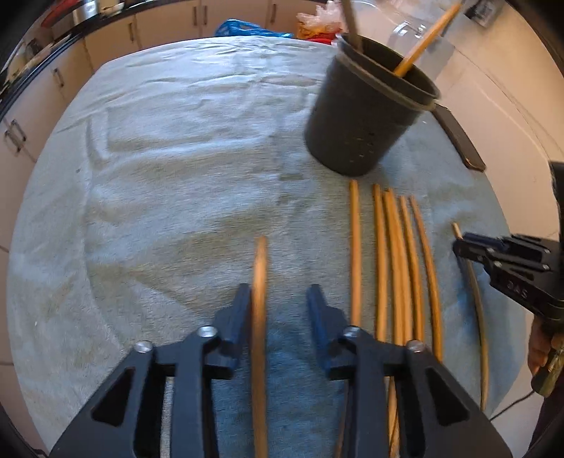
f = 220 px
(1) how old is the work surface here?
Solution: can't tell from the photo
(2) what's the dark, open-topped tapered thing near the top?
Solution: a black cup
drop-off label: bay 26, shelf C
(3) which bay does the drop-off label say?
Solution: bay 26
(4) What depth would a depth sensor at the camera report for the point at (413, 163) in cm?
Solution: Looks like 20.2 centimetres.
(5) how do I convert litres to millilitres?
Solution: Multiply the litres by 1000.
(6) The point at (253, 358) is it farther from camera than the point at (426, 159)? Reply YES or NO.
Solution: NO
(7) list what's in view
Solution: thin wooden sticks, black cup, grey-blue cloth, black grippers, a hand, pale cabinets
